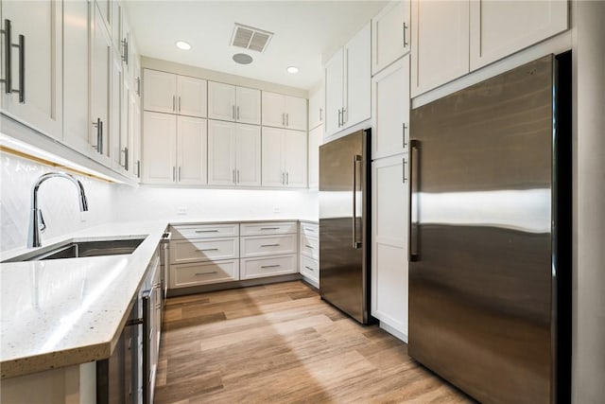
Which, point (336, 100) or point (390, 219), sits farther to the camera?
point (336, 100)

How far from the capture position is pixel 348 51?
270cm

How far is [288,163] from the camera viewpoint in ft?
13.5

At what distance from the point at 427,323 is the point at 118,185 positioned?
11.8ft

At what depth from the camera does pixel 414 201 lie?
5.94ft

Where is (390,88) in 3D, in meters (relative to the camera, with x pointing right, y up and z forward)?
(0.70, 0.90, 2.16)

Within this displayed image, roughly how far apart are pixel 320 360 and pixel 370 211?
1232 millimetres

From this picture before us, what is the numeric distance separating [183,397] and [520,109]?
232 cm

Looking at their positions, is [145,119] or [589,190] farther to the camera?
[145,119]

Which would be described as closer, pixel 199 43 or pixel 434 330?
pixel 434 330

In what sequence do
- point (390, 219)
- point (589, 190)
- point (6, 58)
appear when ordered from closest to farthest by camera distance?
point (6, 58) < point (589, 190) < point (390, 219)

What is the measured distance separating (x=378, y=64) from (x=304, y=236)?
2200 mm

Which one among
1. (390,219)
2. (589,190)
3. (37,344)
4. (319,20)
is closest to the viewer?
(37,344)

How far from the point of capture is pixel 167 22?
262 cm

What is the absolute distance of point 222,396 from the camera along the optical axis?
1.59 meters

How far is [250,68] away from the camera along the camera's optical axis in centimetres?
355

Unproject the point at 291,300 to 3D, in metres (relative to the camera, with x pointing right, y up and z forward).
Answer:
(-0.12, -1.11, 3.10)

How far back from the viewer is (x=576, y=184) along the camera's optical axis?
3.68 ft

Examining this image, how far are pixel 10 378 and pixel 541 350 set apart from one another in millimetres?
1714

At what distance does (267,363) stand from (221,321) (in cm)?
84

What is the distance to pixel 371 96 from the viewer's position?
2.37 m

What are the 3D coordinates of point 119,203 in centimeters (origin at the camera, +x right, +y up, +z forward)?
(-227, -2, 340)

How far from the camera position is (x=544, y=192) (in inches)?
45.9
